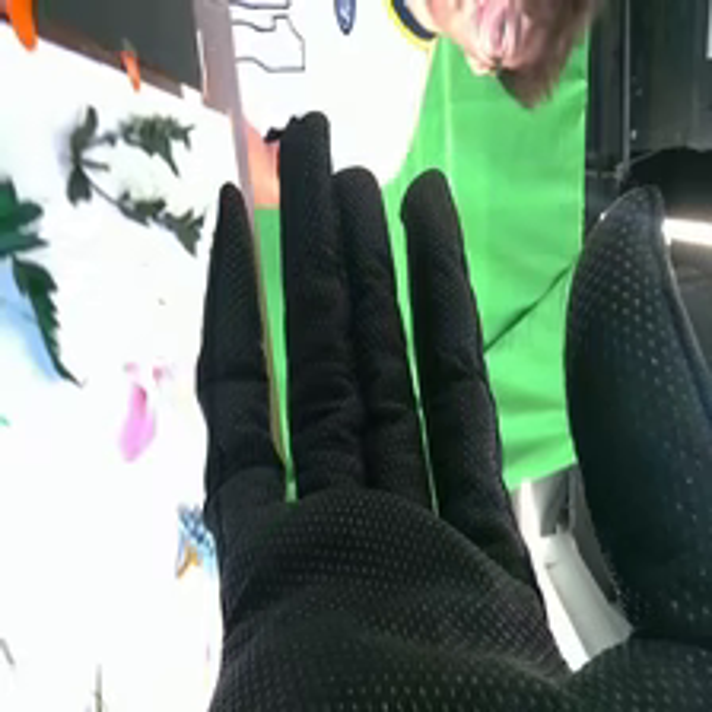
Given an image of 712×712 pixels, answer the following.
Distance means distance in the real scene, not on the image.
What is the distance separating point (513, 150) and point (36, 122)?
157.2cm

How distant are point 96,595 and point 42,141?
0.124 meters

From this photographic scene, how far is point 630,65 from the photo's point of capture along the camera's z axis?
104.55 inches

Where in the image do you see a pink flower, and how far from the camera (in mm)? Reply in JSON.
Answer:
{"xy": [138, 417], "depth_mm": 216}

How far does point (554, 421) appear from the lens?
61.33 inches

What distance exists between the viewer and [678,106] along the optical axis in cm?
239.0

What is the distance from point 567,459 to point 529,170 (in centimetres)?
72.8

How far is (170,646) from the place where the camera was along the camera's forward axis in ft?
0.754

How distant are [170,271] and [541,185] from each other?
5.071ft

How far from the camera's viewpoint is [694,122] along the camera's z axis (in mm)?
2291

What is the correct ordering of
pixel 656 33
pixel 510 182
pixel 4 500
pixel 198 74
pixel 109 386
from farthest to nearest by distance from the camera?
pixel 656 33 > pixel 510 182 > pixel 198 74 > pixel 109 386 > pixel 4 500

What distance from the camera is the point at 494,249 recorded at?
1500 mm

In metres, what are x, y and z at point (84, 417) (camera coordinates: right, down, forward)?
(-0.136, 0.018, 0.176)

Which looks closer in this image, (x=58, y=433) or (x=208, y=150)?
(x=58, y=433)

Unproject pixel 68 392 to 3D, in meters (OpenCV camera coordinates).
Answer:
(-0.137, 0.010, 0.168)

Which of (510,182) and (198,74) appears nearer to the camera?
(198,74)

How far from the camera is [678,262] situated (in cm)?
214.0

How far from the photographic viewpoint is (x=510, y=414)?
155.9cm
